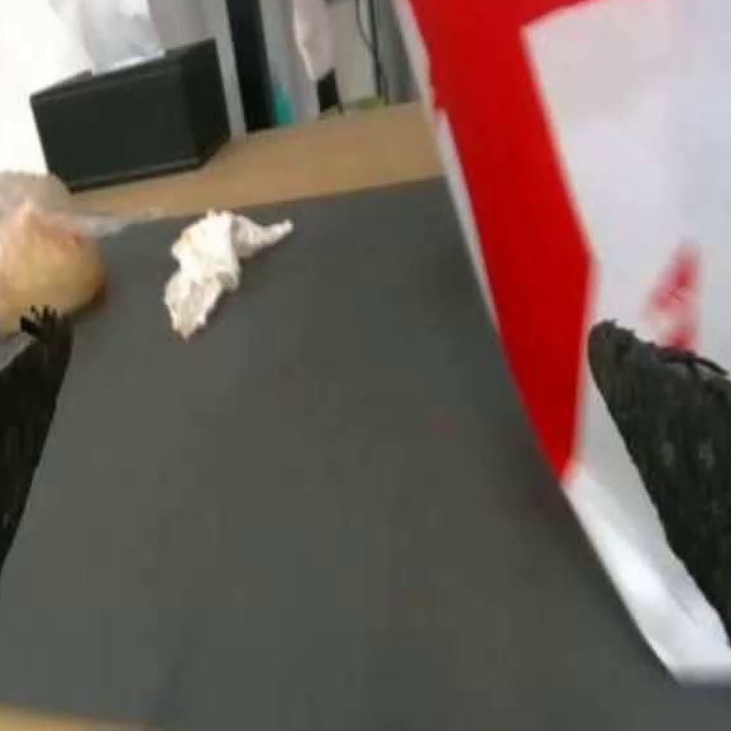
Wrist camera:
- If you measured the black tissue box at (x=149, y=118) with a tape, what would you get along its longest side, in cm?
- Probably 22.9cm.
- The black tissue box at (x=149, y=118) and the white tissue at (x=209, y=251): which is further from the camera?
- The farther one is the black tissue box.
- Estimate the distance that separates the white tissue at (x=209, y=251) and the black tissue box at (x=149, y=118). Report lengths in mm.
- Approximately 340mm.
